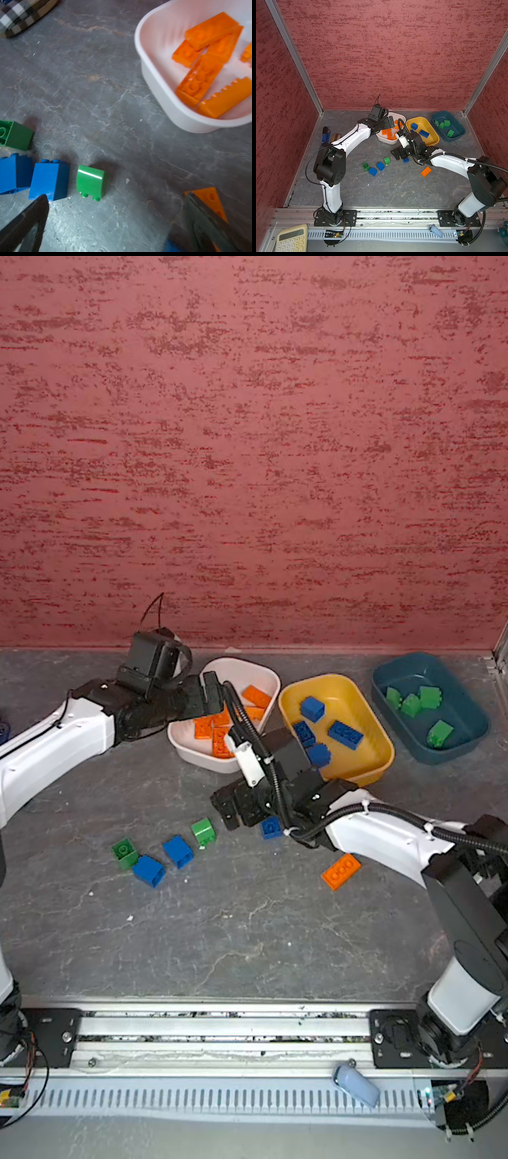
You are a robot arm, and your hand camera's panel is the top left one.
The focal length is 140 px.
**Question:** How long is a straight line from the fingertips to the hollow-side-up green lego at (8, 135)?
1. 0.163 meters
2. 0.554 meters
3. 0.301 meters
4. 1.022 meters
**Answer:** 1.

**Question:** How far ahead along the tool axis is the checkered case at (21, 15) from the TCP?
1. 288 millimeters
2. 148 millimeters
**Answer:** 1.

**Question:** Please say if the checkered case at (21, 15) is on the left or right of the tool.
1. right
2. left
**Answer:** 2.

